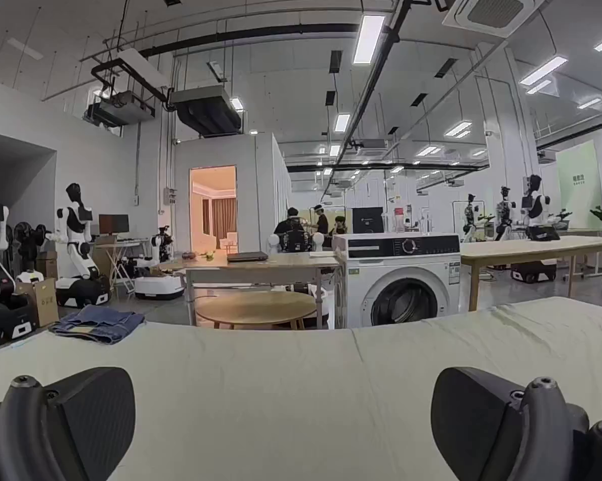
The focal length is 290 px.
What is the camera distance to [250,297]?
6.358ft

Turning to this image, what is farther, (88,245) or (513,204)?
(513,204)

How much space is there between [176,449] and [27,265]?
438.6cm

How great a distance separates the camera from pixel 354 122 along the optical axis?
7.036 metres

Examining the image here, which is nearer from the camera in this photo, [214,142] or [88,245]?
[88,245]

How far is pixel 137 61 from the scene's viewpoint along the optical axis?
10.172 ft

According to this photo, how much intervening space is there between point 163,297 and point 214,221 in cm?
366.0

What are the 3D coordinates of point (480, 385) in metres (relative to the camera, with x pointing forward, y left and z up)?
(0.078, -0.062, -0.050)

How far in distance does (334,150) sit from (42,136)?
7472 mm

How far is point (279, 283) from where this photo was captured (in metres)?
1.465

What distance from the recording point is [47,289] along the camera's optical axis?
6.767 ft

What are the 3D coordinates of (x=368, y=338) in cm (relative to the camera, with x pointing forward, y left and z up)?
(80.0, -19.9, -28.8)

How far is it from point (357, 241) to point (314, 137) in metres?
7.837

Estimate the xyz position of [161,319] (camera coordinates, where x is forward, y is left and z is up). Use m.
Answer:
(2.652, 1.422, -0.824)

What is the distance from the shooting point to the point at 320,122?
27.369 feet

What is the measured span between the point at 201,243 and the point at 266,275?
577.5 cm

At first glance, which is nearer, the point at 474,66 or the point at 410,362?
the point at 410,362

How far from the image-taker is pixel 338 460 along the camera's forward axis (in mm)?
322

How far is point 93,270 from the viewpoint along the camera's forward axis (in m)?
2.911

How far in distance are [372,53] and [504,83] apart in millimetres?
4309

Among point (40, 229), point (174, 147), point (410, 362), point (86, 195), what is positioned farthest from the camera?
point (174, 147)

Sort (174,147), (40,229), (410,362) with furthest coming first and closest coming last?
1. (174,147)
2. (40,229)
3. (410,362)

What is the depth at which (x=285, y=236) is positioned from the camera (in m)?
2.741
